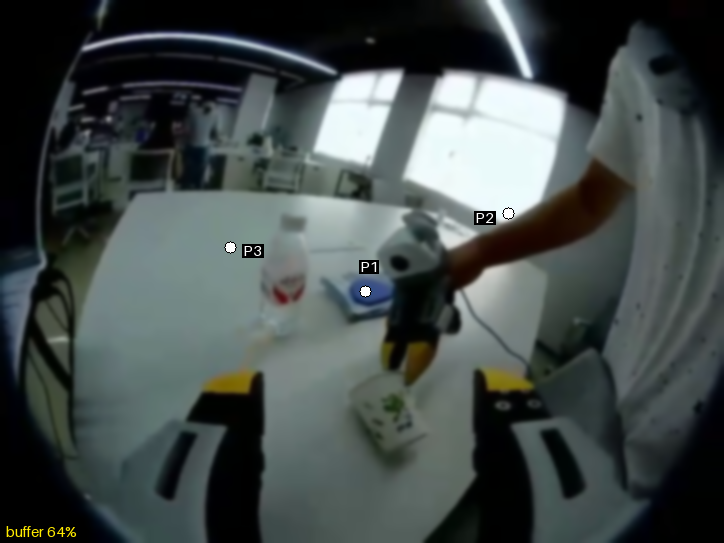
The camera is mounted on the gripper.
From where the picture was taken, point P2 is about 2.18 metres away.
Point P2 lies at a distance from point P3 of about 2.54 metres.
